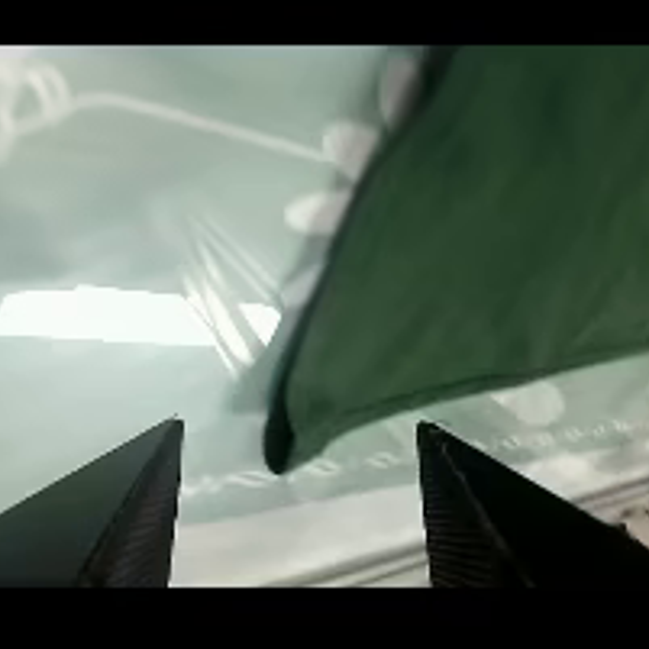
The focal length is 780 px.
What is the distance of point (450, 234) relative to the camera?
24.4cm

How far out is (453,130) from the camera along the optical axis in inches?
8.47

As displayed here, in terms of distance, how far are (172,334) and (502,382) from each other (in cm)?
18.2

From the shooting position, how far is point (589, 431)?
451 millimetres

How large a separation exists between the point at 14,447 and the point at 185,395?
0.05 m

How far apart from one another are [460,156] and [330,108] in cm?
5.4

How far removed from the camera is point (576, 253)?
0.30 m

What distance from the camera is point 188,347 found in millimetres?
203

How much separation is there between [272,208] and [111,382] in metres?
0.06

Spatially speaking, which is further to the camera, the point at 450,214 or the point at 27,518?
the point at 450,214

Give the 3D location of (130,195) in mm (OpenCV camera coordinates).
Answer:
(-42, -28, 166)

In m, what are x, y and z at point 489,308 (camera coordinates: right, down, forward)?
(0.061, -0.006, 0.288)

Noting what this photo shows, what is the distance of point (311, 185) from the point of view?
19.6cm

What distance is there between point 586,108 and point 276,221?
11.7cm

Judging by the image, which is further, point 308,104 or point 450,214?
point 450,214

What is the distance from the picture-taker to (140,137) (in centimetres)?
15.9

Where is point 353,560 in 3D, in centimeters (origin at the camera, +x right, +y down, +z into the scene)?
(1.3, 10.7, 35.1)

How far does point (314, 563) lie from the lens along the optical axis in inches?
12.89

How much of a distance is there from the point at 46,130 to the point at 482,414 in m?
0.24

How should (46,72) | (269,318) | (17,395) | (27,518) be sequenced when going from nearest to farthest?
(27,518) < (46,72) < (17,395) < (269,318)

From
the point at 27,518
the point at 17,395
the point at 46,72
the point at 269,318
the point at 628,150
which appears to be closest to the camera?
the point at 27,518

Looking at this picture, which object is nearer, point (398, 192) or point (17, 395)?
point (17, 395)

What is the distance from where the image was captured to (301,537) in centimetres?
30.7
